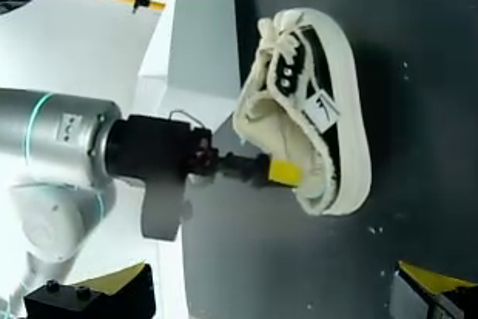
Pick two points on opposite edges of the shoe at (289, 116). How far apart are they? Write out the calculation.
Actual size ≈ 13.5 cm
Endpoints: (233, 125), (359, 105)
Apparent size = √((359 − 233)² + (125 − 105)²) = 128 px
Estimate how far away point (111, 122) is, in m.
0.284
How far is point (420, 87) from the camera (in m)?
0.270
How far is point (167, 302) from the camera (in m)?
1.383
